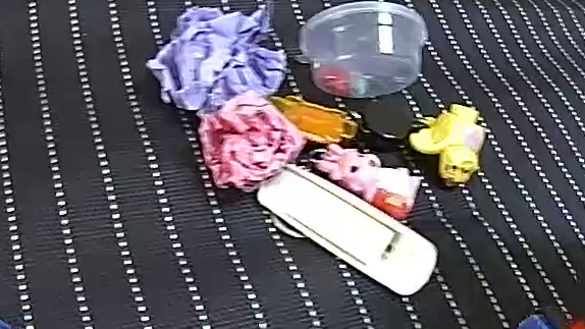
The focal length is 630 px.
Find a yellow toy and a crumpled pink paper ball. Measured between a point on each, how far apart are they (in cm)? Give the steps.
Yellow toy: at (449, 140), depth ≈ 28.0 cm
Crumpled pink paper ball: at (249, 140), depth ≈ 23.7 cm
Gap across the image ≈ 9.1 cm
Depth gap = 28.0 − 23.7 = 4.3 cm
Straight-line distance = √(gap across the image² + depth gap²) = √(9.1² + 4.3²) = 10.1 cm
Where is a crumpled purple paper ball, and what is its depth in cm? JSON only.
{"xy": [220, 53], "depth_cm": 26.1}
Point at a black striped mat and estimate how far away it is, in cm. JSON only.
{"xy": [14, 112], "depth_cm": 25.4}
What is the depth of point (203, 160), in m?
0.26
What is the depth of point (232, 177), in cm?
23.8
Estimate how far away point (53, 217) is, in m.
0.23
